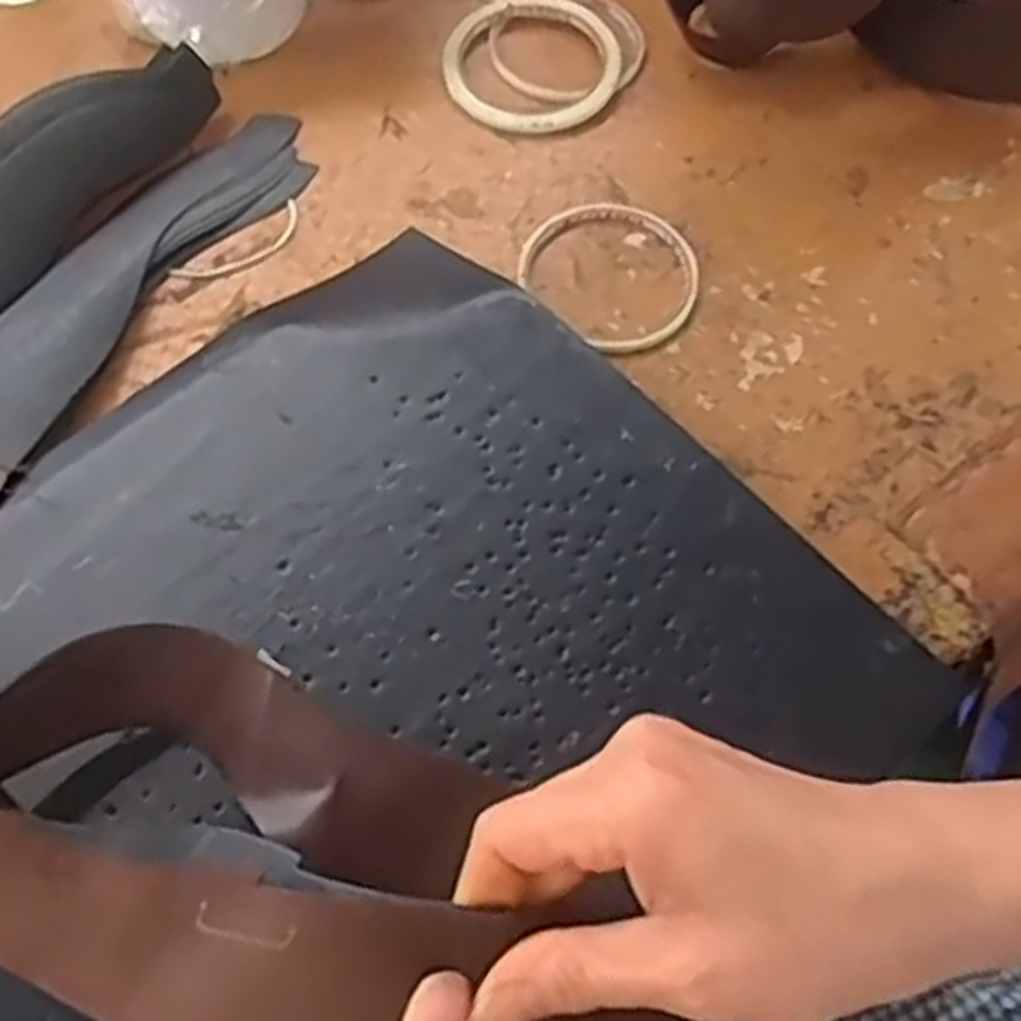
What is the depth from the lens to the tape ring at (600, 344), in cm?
52.7
